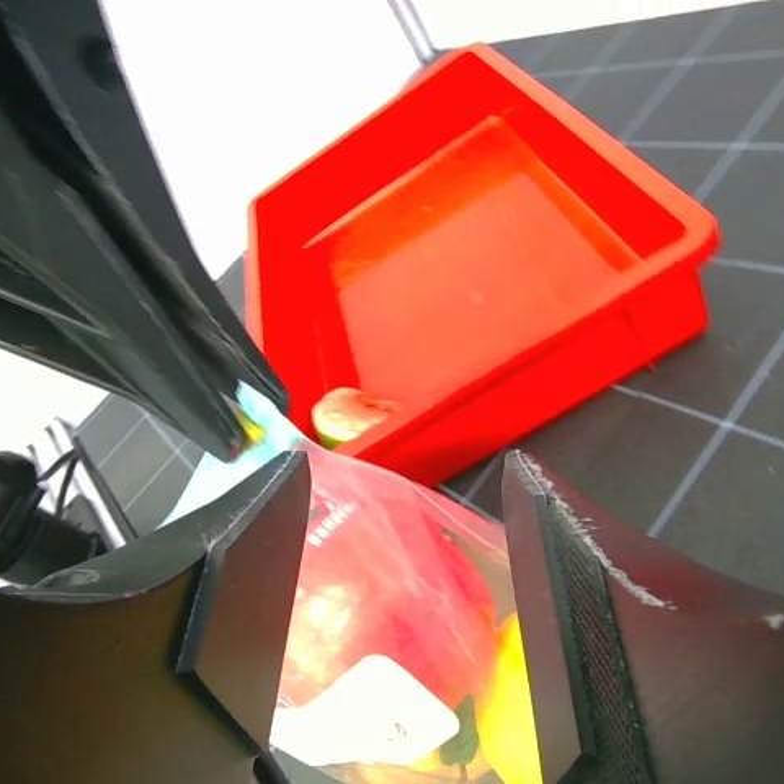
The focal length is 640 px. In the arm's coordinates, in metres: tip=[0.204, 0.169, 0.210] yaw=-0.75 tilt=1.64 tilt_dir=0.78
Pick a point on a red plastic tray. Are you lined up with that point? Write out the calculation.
Red plastic tray: pixel (472, 262)
Going straight down, the gripper lands at: (642, 715)
Gap right in the picture ≈ -0.050 m
Gap up in the picture ≈ 0.360 m
Picture right, in the arm's axes = (cos(yaw), sin(yaw)) = (cos(-0.75), sin(-0.75)) = (0.732, -0.682)
Picture up, in the arm's axes = (-sin(yaw), cos(yaw)) = (0.682, 0.732)
Move = gap right · picture right + gap up · picture up = -0.050 · (0.732, -0.682) + 0.360 · (0.682, 0.732) = (0.209, 0.298) m
Goal = tip + move = (0.204, 0.169) + (0.209, 0.298) = (0.413, 0.467) m
Length of the move = √(0.209² + 0.298²) = 0.364 m
Lined up (within 0.02 m)? 0.364 ≥ 0.02, so no
